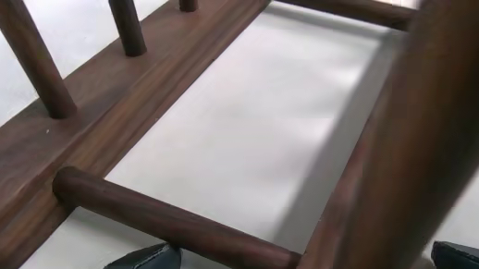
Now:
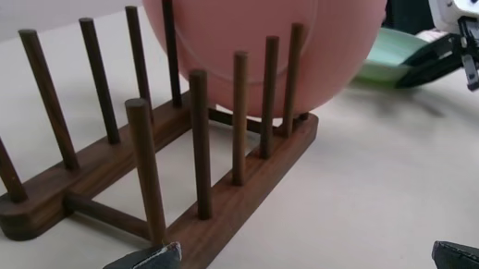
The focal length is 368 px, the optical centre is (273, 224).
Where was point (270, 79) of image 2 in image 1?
out of view
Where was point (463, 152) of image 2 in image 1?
out of view
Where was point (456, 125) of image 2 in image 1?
out of view
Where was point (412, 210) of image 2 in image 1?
out of view
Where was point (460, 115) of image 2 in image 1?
out of view
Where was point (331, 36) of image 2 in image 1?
out of view
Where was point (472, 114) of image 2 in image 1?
out of view
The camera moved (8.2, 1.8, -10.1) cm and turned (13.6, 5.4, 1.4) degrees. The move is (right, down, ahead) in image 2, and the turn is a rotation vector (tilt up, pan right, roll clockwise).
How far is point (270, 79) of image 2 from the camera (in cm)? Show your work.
Match in image 1: out of view, so can't triangulate
Depth by eye ≈ 21.9 cm
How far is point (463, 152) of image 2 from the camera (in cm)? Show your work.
Match in image 1: out of view, so can't triangulate
Depth by eye ≈ 32.0 cm
